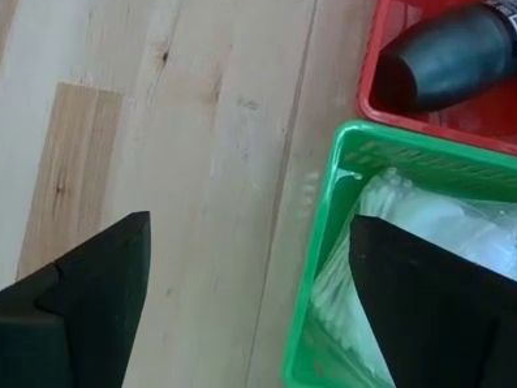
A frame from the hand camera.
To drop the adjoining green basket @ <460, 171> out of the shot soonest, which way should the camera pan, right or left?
Left
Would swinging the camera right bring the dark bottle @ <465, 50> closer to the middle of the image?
Yes
